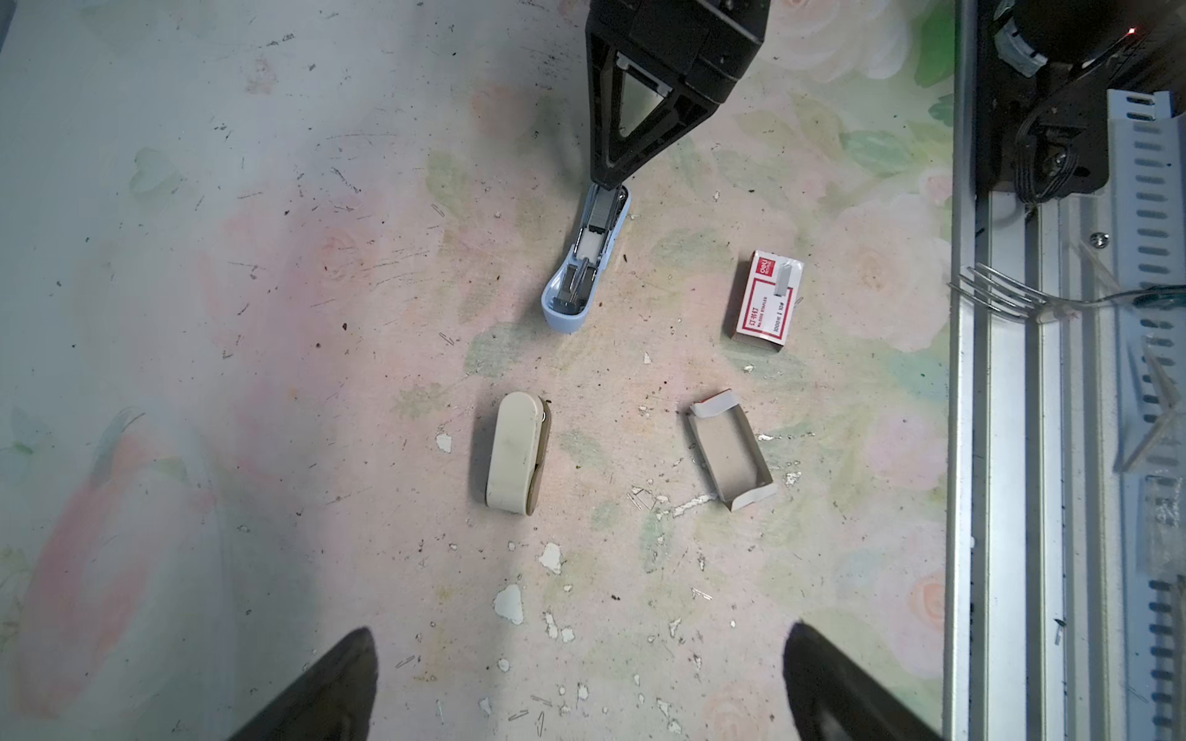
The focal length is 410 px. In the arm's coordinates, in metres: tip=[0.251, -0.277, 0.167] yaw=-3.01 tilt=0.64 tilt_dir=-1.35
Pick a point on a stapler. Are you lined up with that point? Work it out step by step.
Stapler: pixel (578, 283)
Spot straight below the gripper: (588, 543)
Error right in the image ≈ -0.006 m
Error up in the image ≈ 0.146 m
Image right, in the arm's axes = (cos(yaw), sin(yaw)) = (cos(-3.01), sin(-3.01)) = (-0.991, -0.131)
Image up, in the arm's axes = (-sin(yaw), cos(yaw)) = (0.131, -0.991)
Move = error right * image right + error up * image up = -0.006 * (-0.991, -0.131) + 0.146 * (0.131, -0.991) = (0.025, -0.144) m
Target = tip + move = (0.251, -0.277) + (0.025, -0.144) = (0.276, -0.421) m
Distance to move = sqrt(0.025^2 + (-0.144)^2) = 0.146 m
Lined up (within 0.02 m)? 0.146 >= 0.02, so no
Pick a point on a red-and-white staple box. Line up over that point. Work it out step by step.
Red-and-white staple box: pixel (766, 302)
Spot straight below the gripper: (588, 543)
Error right in the image ≈ 0.109 m
Error up in the image ≈ 0.134 m
Image right, in the arm's axes = (cos(yaw), sin(yaw)) = (cos(-3.01), sin(-3.01)) = (-0.991, -0.131)
Image up, in the arm's axes = (-sin(yaw), cos(yaw)) = (0.131, -0.991)
Move = error right * image right + error up * image up = 0.109 * (-0.991, -0.131) + 0.134 * (0.131, -0.991) = (-0.090, -0.147) m
Target = tip + move = (0.251, -0.277) + (-0.090, -0.147) = (0.161, -0.424) m
Distance to move = sqrt((-0.090)^2 + (-0.147)^2) = 0.172 m
Lined up before the move (within 0.02 m)? 0.172 >= 0.02, so no
